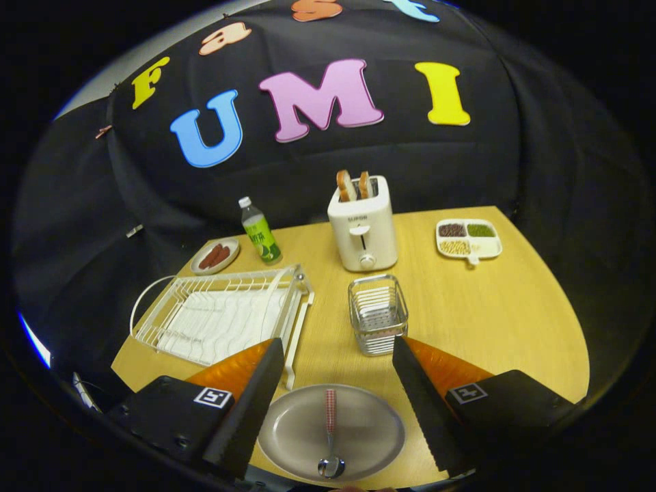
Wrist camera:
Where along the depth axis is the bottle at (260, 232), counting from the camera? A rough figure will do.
54cm.
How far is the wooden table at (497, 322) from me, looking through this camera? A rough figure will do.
26cm.
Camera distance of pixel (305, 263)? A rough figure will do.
56cm.
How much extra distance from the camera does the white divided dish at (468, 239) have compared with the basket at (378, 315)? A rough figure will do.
9cm.
